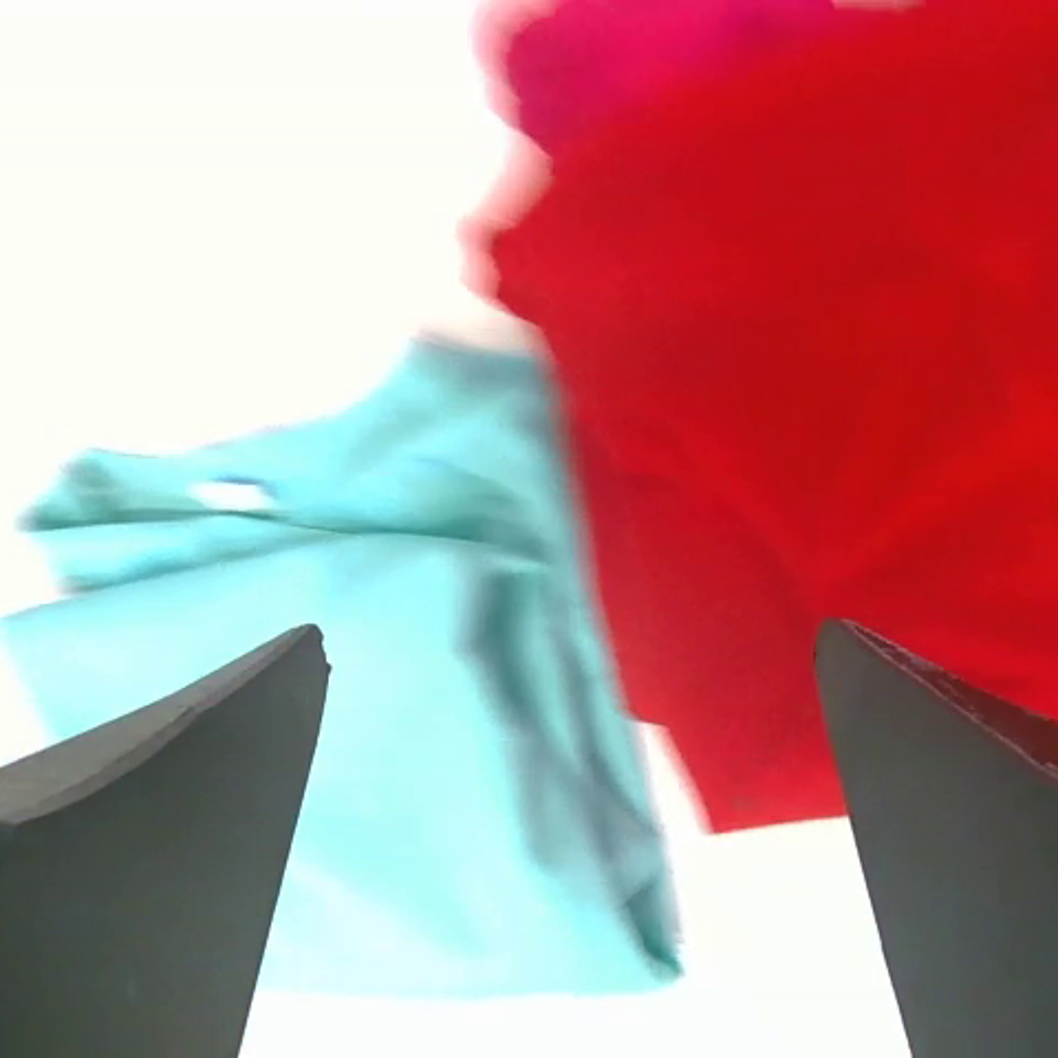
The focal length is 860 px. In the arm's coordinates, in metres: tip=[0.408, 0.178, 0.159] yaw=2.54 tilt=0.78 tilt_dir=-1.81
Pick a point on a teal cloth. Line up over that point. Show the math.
Teal cloth: at (477, 858)
Spot straight below the gripper: (700, 541)
Error right in the picture ≈ -0.074 m
Error up in the picture ≈ -0.114 m
Picture right, in the arm's axes = (cos(yaw), sin(yaw)) = (cos(2.54), sin(2.54)) = (-0.824, 0.566)
Picture up, in the arm's axes = (-sin(yaw), cos(yaw)) = (-0.566, -0.824)
Move = error right · picture right + error up · picture up = -0.074 · (-0.824, 0.566) + (-0.114) · (-0.566, -0.824) = (0.126, 0.052) m
Target = tip + move = (0.408, 0.178) + (0.126, 0.052) = (0.534, 0.230) m
Distance to move = √(0.126² + 0.052²) = 0.136 m
Lined up before the move (within 0.02 m)? 0.136 ≥ 0.02, so no
